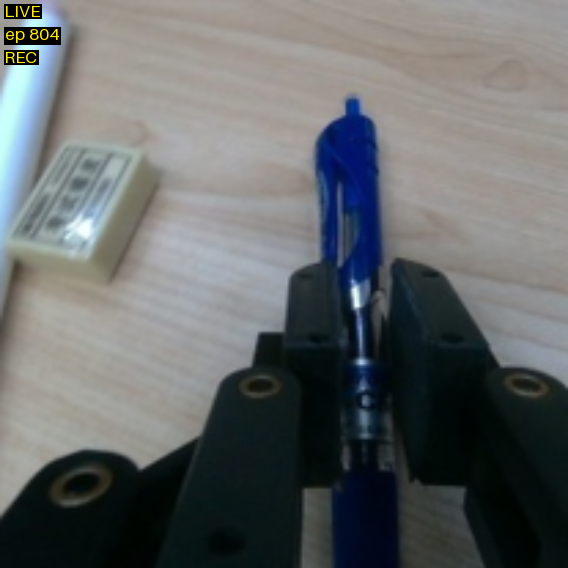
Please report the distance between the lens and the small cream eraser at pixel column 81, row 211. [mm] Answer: 117
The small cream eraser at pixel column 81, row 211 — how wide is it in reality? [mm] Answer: 25
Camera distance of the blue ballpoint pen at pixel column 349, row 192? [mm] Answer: 109
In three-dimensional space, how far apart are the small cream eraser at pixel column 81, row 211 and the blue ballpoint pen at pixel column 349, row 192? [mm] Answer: 61
